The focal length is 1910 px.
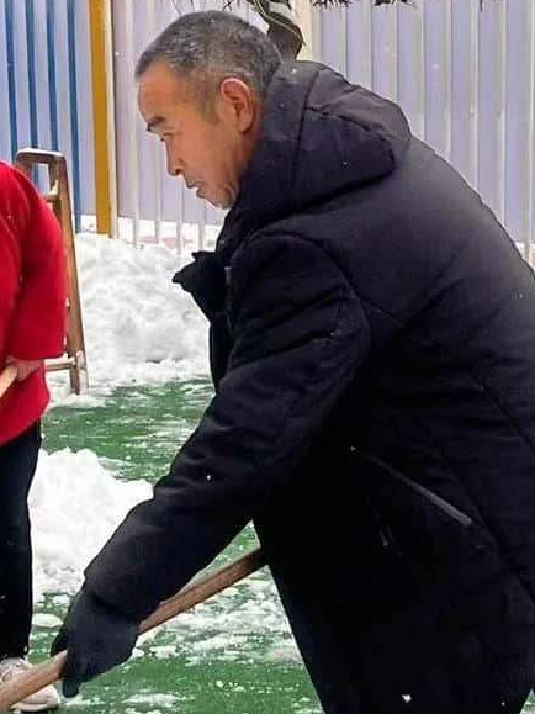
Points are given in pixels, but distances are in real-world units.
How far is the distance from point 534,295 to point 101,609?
0.75 meters

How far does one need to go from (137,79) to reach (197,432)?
18.9 inches

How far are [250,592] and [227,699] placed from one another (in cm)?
93

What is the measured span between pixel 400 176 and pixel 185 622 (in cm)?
294

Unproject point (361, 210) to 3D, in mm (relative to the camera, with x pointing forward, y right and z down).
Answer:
(2515, 124, -193)

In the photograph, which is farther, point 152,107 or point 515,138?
point 515,138

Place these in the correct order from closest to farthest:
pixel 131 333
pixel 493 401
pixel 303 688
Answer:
pixel 493 401
pixel 303 688
pixel 131 333

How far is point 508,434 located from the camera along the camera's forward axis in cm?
261

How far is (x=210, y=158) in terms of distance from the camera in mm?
2595

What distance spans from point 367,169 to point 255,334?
26 centimetres

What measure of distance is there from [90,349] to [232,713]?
5.02 m

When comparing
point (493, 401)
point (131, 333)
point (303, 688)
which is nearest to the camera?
point (493, 401)

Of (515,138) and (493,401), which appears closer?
(493,401)

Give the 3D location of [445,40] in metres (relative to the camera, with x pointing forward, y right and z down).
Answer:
(9.81, 0.91, -1.62)

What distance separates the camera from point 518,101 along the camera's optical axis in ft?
31.6

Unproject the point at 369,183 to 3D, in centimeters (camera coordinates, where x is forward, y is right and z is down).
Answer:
(254, 14, -23)

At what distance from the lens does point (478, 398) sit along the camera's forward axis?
259cm

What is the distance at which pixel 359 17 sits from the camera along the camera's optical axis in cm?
1014

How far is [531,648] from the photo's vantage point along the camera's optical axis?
8.54 feet

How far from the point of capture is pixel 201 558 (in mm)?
2594

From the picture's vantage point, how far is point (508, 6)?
953cm

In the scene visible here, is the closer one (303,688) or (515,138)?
(303,688)

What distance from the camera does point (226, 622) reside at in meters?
5.30
